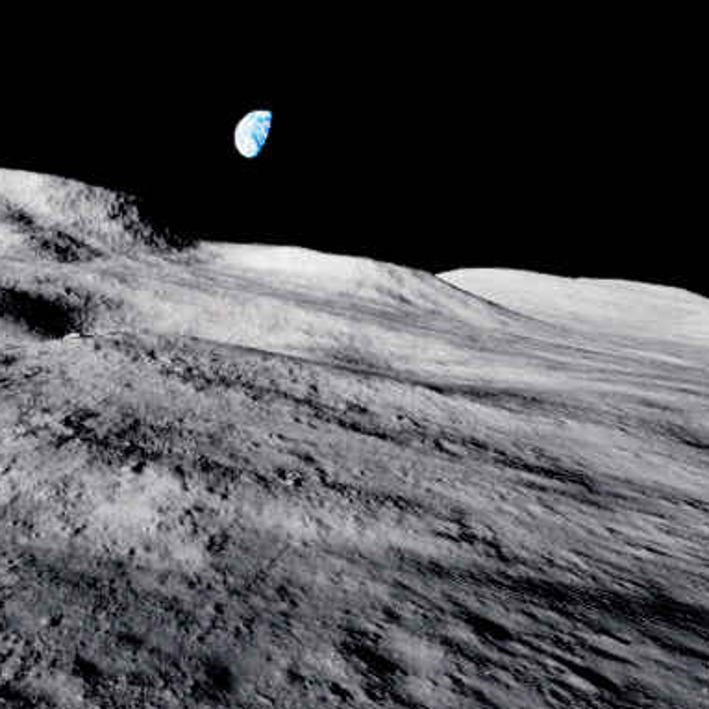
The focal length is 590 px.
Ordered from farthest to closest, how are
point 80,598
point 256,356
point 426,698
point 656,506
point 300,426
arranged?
1. point 256,356
2. point 300,426
3. point 656,506
4. point 80,598
5. point 426,698

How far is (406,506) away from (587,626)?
8.64 metres

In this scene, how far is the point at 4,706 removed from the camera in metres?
7.99

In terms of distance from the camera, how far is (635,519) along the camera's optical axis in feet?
79.3

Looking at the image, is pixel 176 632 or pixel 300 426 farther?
pixel 300 426

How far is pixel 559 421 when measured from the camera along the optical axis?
156ft

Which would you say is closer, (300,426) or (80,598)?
(80,598)

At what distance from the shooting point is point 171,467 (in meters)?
21.9

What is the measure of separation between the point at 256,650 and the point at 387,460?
17694 millimetres

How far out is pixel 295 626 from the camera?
11.7 metres

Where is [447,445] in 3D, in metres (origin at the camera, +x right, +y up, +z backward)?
(4.93, -4.82, -33.76)

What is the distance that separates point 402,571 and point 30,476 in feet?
39.1

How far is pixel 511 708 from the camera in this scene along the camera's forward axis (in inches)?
380

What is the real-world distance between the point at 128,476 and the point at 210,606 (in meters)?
9.46

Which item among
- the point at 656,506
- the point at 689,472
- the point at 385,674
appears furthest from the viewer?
the point at 689,472

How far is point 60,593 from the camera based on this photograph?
11808mm

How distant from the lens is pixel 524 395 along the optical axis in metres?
61.2

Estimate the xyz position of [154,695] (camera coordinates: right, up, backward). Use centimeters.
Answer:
(-278, -463, -866)

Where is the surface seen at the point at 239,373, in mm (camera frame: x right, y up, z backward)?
(-9118, -1374, -46505)

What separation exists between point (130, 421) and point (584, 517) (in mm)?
20176

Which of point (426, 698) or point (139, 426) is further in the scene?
point (139, 426)

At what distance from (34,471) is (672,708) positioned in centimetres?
1788

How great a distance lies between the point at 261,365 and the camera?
2032 inches
